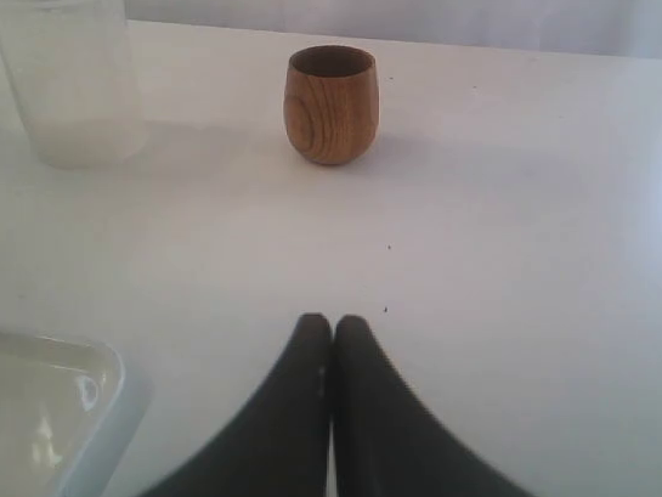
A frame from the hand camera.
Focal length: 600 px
What's the z-distance of the frosted plastic cup at (61, 61) from the camera? Roughly is fine. About 46 cm.
What is the distance between the camera and the spot at pixel (98, 186)? Roughly is fine. About 49 cm.
Of the spot at pixel (124, 275) and the spot at pixel (294, 137), which has the smaller depth? The nearer one is the spot at pixel (124, 275).
Distance of the spot at pixel (281, 317) from the lens? Roughly is fine. It's 37 cm away.
As seen in the photo, which lies farther from the camera: the spot at pixel (402, 343) or the spot at pixel (56, 216)? The spot at pixel (56, 216), it's more distant.
Distance of the spot at pixel (58, 220) from the lens? Roughly is fine. Roughly 45 cm.
